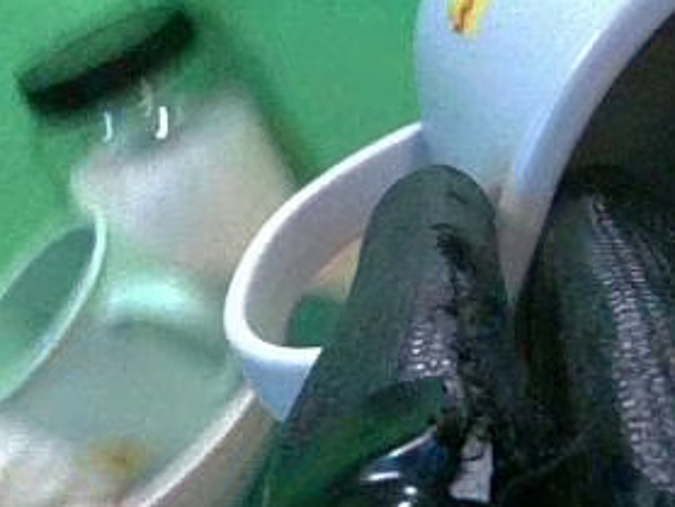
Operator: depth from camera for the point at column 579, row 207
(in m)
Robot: about 0.085 meters
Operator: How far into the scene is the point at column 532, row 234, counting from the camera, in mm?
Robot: about 88 millimeters
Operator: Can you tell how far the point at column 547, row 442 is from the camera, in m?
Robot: about 0.068 meters
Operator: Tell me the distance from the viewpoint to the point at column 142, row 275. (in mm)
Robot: about 360 millimeters
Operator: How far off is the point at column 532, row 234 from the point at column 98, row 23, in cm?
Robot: about 50.7 centimeters
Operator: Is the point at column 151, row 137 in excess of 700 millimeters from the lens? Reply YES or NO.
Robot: NO
